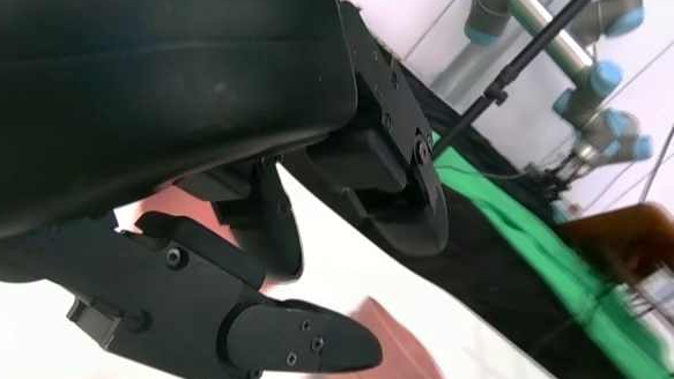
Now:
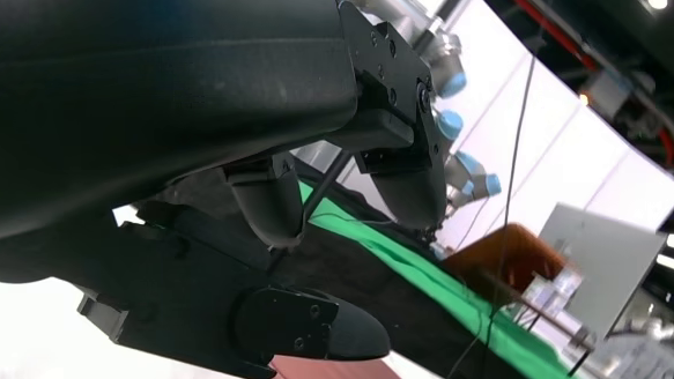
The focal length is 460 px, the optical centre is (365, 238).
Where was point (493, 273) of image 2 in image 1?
[614, 250]
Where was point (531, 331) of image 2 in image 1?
[641, 318]
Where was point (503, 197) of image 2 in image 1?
[651, 162]
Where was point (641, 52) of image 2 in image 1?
out of view
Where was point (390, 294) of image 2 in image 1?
[493, 257]
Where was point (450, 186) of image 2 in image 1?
[589, 147]
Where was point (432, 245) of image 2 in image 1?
[556, 203]
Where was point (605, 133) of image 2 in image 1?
out of view
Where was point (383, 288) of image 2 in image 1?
[487, 250]
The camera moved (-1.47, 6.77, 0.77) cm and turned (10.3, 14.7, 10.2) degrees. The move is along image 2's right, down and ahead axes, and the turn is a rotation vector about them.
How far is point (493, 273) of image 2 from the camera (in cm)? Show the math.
Match in image 1: (614, 250)
Lens distortion: small
With the camera's turn undone = (614, 250) rotated by (-10.3, -14.7, -10.2) degrees = (485, 298)
Shift in y = 298 − 273 = 25 px
Pixels from centre = 298 − 238 = 60 px
Depth = (focal length × move down − pixels from centre × move ahead) / shift = (460 × 6.77 − 60 × 0.77) / 25 = (3114.2 − 46.2) / 25 = 3068 / 25 = 122.7 cm
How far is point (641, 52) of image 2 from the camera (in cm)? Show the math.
Match in image 1: out of view, so can't triangulate
Depth by eye ≈ 362.5 cm
